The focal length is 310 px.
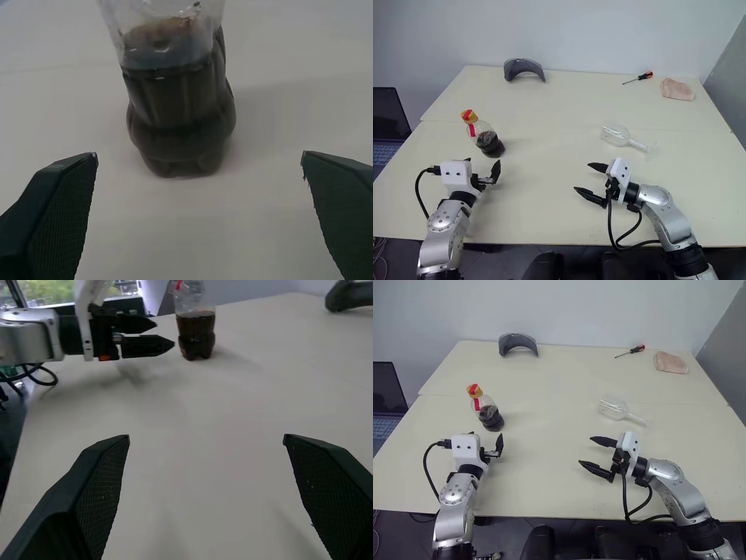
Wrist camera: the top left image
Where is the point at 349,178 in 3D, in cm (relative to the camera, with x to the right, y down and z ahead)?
(4.0, 1.0, 7.7)

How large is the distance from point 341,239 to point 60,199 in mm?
71

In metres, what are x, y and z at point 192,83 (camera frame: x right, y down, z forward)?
(0.003, -0.025, 0.137)

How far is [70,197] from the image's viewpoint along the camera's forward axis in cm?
7.7

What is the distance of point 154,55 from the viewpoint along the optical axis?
0.127 metres

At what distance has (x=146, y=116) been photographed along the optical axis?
0.482 feet

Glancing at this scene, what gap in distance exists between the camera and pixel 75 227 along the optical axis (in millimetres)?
80

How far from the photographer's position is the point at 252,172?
0.544 feet

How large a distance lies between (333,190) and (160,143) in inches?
3.38

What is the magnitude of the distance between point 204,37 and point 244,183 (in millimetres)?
76

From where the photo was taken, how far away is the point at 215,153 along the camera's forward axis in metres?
0.168

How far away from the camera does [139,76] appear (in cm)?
13.2

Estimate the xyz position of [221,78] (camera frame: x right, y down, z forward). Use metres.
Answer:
(0.017, -0.030, 0.151)

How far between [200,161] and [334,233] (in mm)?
88

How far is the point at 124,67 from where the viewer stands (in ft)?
0.438

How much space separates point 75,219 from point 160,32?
0.266 feet

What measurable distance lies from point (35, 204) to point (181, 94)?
3.39 inches

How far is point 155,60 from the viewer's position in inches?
5.05
